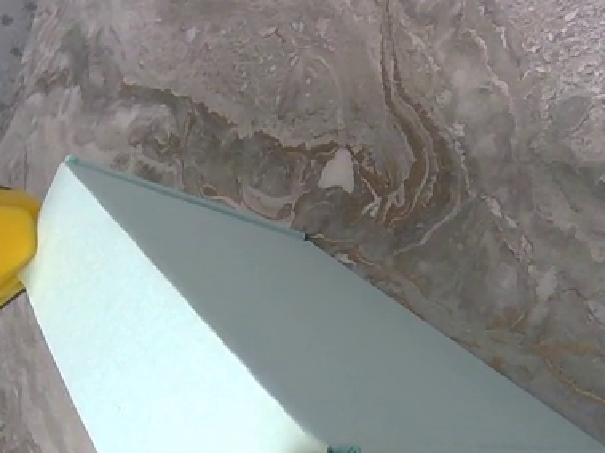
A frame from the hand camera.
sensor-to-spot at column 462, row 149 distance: 21.1 cm.
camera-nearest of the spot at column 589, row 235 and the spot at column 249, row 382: The spot at column 249, row 382.
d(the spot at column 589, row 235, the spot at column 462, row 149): 5.7 cm.
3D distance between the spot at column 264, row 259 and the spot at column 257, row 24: 18.5 cm.
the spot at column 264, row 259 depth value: 18.7 cm.
